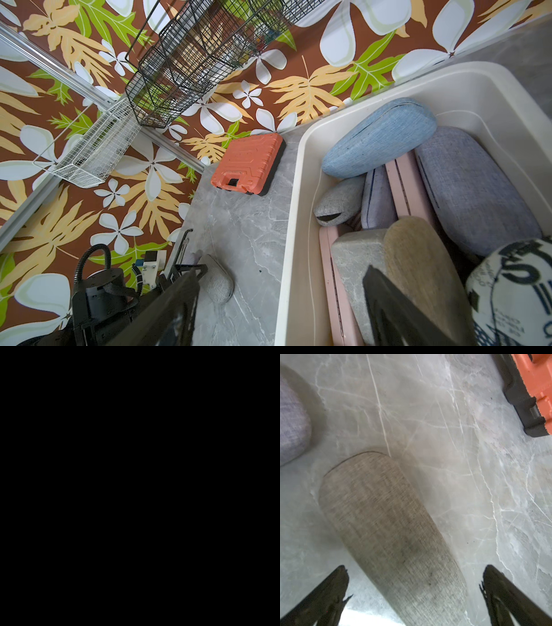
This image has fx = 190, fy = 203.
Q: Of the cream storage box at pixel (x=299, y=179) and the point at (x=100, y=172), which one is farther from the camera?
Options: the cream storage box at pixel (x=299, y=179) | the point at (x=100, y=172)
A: the point at (x=100, y=172)
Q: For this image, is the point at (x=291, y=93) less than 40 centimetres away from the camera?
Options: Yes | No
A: No
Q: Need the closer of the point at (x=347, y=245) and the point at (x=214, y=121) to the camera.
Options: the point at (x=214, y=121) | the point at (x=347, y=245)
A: the point at (x=347, y=245)
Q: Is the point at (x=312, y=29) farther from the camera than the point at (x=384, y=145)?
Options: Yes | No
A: Yes
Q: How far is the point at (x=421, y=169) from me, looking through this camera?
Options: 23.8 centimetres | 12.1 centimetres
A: 23.8 centimetres
